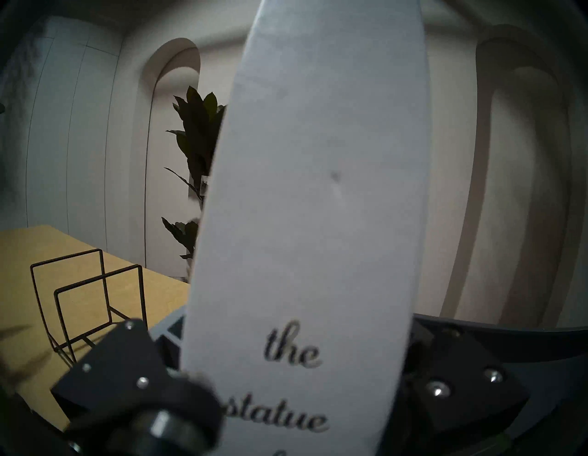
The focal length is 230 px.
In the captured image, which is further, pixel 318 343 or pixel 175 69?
pixel 175 69

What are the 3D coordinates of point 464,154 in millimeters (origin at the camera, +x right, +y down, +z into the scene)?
(874, -362, 1009)

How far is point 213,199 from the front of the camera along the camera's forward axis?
0.057 metres

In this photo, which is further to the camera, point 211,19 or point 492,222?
point 211,19

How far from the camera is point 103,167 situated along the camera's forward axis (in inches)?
79.57

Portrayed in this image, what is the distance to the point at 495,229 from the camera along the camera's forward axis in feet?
3.729

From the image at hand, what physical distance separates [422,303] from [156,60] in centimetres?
284.8

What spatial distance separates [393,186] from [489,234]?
62.42 inches

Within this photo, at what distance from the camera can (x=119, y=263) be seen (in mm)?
605

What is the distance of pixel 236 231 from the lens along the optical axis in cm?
5.6

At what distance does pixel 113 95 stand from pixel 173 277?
1.971 m

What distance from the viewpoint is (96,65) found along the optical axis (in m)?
1.644

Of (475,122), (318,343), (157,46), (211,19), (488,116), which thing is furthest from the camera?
(157,46)

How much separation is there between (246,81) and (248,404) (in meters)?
0.087

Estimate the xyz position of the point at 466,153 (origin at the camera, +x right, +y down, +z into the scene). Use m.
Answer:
(0.886, -0.367, 1.003)

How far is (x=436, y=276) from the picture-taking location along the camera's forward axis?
43.98 inches

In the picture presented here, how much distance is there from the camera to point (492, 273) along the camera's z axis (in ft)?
3.809

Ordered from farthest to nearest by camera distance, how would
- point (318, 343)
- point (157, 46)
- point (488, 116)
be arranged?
point (157, 46)
point (488, 116)
point (318, 343)

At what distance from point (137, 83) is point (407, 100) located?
259.6 centimetres

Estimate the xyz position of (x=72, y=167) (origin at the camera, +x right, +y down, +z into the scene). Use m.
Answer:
(-2.034, -0.549, 1.710)

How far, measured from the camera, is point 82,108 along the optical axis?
1662 mm

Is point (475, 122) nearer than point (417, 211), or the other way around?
point (417, 211)

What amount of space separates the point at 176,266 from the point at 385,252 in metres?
2.330
